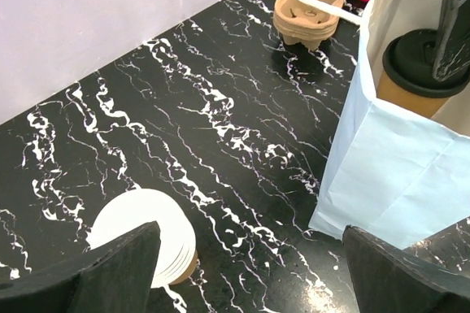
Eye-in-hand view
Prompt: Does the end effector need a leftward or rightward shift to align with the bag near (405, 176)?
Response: right

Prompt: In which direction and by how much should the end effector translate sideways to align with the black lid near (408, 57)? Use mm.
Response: right by 150 mm

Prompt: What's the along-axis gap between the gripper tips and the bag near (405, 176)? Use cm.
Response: 7.9 cm

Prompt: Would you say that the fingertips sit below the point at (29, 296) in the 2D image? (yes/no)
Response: no

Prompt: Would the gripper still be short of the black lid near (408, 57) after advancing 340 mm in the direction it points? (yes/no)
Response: no

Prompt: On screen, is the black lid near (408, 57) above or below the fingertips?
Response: above

